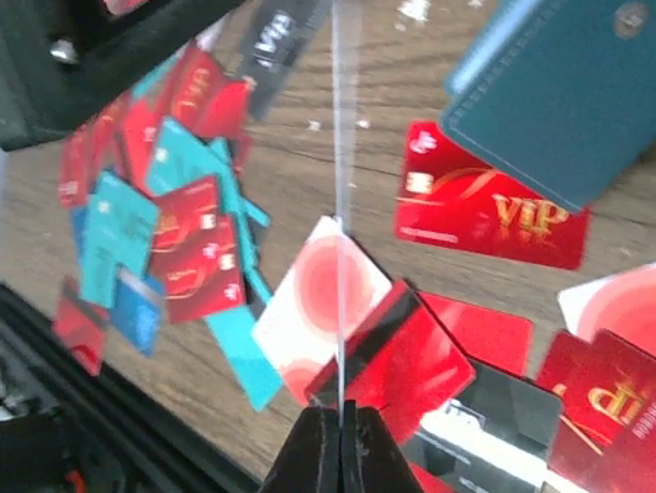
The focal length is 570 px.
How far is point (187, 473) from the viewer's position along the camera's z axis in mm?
365

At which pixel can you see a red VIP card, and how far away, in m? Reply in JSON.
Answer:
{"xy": [493, 218], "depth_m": 0.231}

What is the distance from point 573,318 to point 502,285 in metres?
0.030

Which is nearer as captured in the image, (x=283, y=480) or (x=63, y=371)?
(x=283, y=480)

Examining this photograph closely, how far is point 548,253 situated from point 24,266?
1.671 feet

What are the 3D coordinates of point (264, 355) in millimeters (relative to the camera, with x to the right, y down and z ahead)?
(-35, 60, 318)

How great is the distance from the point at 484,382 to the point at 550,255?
0.188 feet

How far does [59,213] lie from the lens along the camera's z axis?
1.654ft

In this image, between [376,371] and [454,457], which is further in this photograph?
[376,371]

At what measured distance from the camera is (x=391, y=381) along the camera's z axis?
0.850ft

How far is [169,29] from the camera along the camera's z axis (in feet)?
0.482

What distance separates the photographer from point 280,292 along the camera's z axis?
0.309 m

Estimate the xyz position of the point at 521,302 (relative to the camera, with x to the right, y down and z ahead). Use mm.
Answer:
(76, 22, 222)

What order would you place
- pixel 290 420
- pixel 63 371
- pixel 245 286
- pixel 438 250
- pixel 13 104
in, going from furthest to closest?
pixel 63 371 → pixel 245 286 → pixel 290 420 → pixel 438 250 → pixel 13 104

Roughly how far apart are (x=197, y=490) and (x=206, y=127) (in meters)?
0.228

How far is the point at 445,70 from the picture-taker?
248 mm

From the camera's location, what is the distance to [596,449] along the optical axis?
0.200 metres

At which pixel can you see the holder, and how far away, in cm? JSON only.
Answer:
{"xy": [624, 31], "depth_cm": 15.0}

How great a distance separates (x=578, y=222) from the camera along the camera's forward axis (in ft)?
0.684
